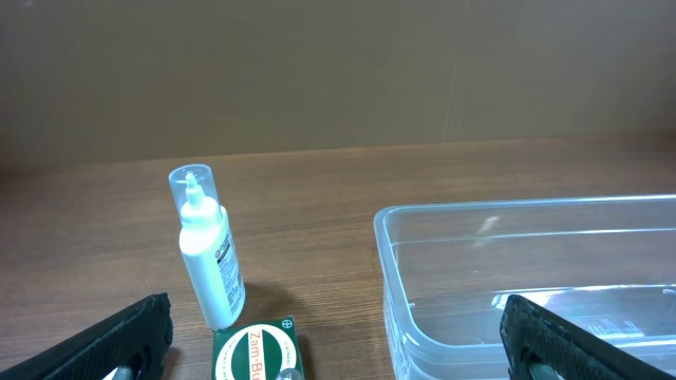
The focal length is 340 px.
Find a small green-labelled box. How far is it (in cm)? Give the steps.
Position in the image: (257, 352)
Edges: (212, 359), (297, 345)
Apparent span = sqrt((297 - 212)**2 + (359 - 345)**2) = 86 px
Actual span ~ 5.9 cm
Distance = focal length * actual span / apparent span = 340 * 5.9 / 86 = 23.3 cm
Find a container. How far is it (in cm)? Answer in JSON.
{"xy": [578, 252], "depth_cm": 30.4}
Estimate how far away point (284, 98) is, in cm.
56.7
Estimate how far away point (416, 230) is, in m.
0.27
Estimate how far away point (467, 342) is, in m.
0.28
